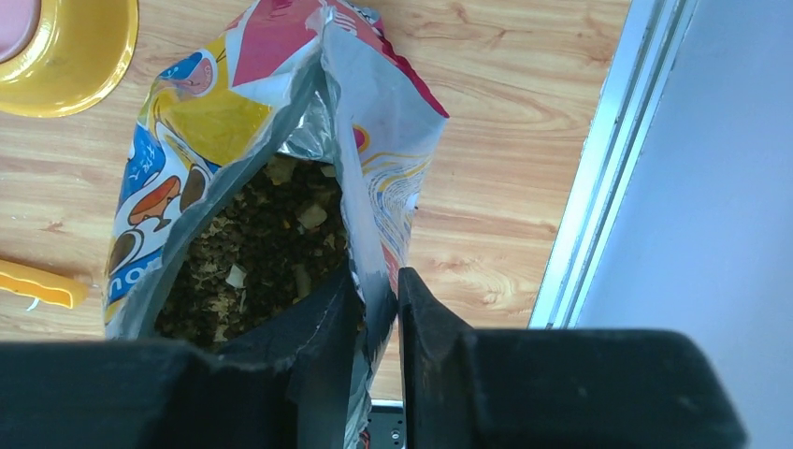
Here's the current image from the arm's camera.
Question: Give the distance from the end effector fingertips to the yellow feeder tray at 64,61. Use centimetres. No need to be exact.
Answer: 32 centimetres

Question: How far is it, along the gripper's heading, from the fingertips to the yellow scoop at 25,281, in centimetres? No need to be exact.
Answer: 12 centimetres

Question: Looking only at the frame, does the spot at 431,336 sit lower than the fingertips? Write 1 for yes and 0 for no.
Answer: 1

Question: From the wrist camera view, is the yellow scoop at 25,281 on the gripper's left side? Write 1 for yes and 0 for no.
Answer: 1

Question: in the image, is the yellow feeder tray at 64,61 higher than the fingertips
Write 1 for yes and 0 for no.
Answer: 1

